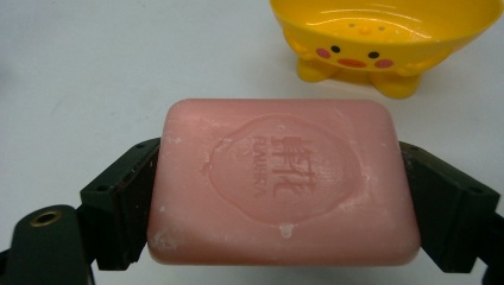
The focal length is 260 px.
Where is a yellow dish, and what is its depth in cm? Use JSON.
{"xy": [397, 26], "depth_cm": 17.6}
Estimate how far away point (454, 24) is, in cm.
15.4
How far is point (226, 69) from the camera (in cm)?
22.7
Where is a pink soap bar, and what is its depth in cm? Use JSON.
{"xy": [282, 191], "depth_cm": 7.3}
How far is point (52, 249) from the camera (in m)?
0.052
